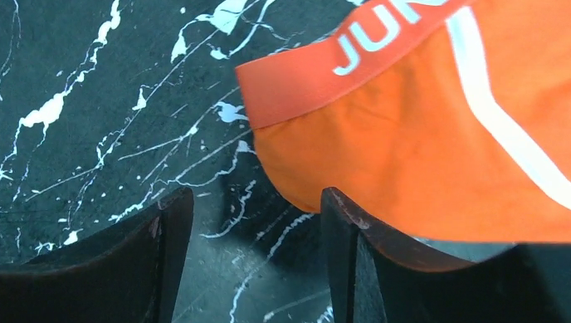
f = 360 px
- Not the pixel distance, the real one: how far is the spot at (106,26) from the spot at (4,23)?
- Roughly 0.058 m.
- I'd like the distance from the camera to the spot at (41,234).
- Estimated at 0.190 m.
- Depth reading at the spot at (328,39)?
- Roughly 0.167 m.
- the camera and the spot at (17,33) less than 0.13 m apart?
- no
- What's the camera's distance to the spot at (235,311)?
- Around 0.187 m.
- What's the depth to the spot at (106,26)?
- Approximately 0.179 m.
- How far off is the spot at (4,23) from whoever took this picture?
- 0.182 m or so.
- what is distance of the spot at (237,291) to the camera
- Approximately 0.186 m.
